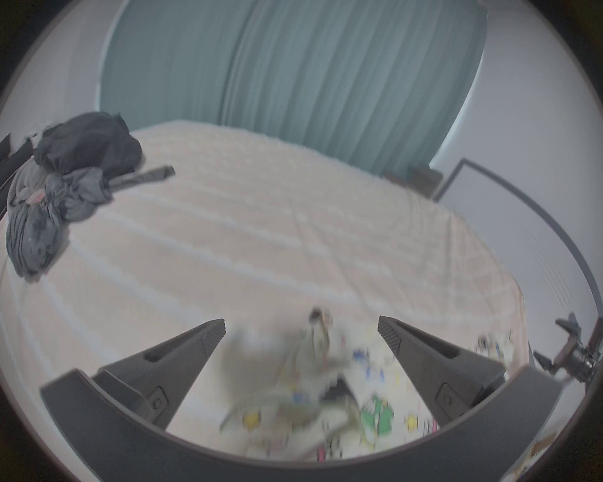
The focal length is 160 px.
The surface at (347,292) and the surface at (272,200) are 23.3 centimeters apart.
The surface at (339,265) appears at a camera distance of 24.8 centimeters.
Seen from the camera, the surface at (347,292) lies at a depth of 21.1 centimeters.
From the surface at (399,286) to the surface at (363,146) it is 122.7 centimeters.
Seen from the camera, the surface at (272,200) lies at a depth of 33.3 centimeters.
Between the surface at (399,286) and the surface at (321,195), the more distant from the lens is the surface at (321,195).
Relative to the surface at (335,309), the surface at (363,146) is further back by 92.6 centimeters.
